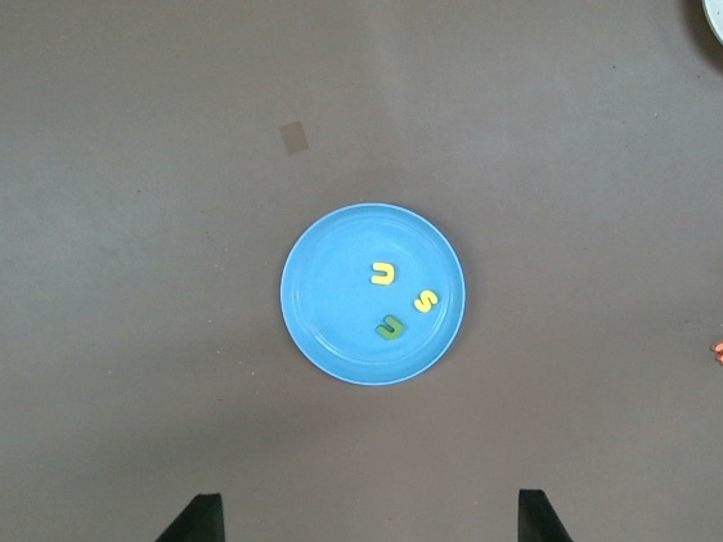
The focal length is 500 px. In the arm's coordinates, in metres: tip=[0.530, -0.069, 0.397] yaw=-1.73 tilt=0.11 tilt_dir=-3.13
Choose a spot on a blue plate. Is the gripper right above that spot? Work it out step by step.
Blue plate: pixel (333, 308)
Spot straight below the gripper: (388, 299)
Gap right in the image ~ -0.062 m
Gap up in the image ~ -0.008 m
Image right, in the arm's axes = (cos(yaw), sin(yaw)) = (cos(-1.73), sin(-1.73)) = (-0.159, -0.987)
Image up, in the arm's axes = (-sin(yaw), cos(yaw)) = (0.987, -0.159)
Move = gap right * image right + gap up * image up = -0.062 * (-0.159, -0.987) + (-0.008) * (0.987, -0.159) = (0.002, 0.062) m
New position = tip + move = (0.530, -0.069) + (0.002, 0.062) = (0.532, -0.007) m
Distance to move = sqrt(0.002**2 + 0.062**2) = 0.062 m
Lined up (within 0.02 m)? 0.062 >= 0.02, so no
